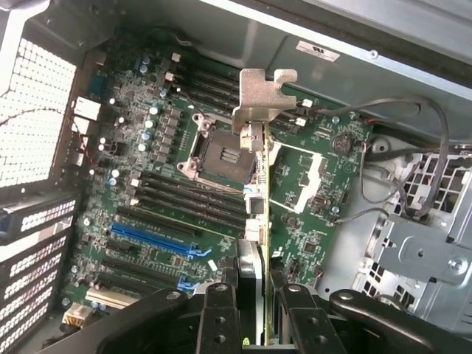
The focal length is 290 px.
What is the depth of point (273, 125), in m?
0.32
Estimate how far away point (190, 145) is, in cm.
31.8
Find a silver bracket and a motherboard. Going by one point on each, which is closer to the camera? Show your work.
Silver bracket: pixel (262, 101), depth ≈ 12.1 cm
Motherboard: pixel (164, 210), depth ≈ 32.4 cm
Compare the depths: 12.1 < 32.4
Answer: silver bracket
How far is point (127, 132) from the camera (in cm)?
31.5
